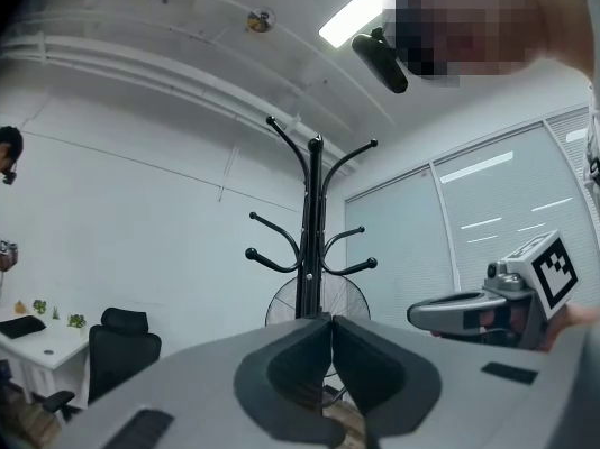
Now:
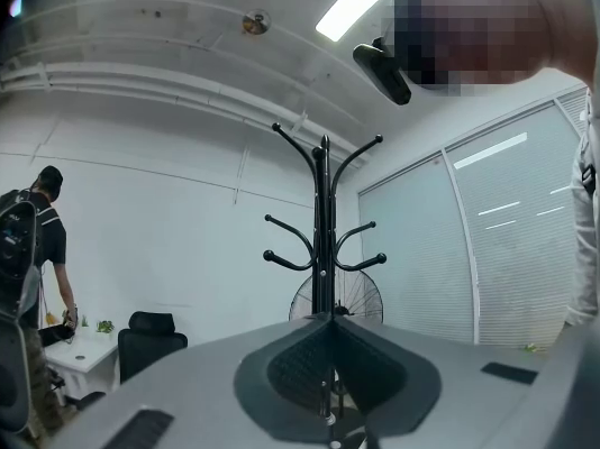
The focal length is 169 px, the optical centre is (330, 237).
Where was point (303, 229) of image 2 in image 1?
[290, 230]
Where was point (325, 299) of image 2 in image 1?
[310, 303]
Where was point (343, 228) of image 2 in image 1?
[331, 231]
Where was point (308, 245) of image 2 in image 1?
[294, 246]
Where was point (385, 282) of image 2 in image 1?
[368, 291]
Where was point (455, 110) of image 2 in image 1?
[446, 126]
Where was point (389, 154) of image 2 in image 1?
[378, 164]
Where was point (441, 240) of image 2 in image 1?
[424, 251]
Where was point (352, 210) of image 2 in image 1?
[338, 216]
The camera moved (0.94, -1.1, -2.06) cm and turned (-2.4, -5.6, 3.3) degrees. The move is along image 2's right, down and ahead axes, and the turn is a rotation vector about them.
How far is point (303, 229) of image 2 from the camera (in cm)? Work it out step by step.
In image 1: (290, 230)
Lens distortion: small
Corrected for the turn = (290, 230) rotated by (2.4, 5.6, -3.3) degrees = (306, 225)
Disparity in y = 225 - 229 = -4 px, too small to triangulate
Estimated depth ≈ 182.5 cm
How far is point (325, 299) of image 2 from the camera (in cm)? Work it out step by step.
In image 1: (310, 303)
Lens distortion: small
Corrected for the turn = (310, 303) rotated by (2.4, 5.6, -3.3) degrees = (330, 295)
Disparity in x = 330 - 325 = 5 px, too small to triangulate
Estimated depth ≈ 35.3 cm
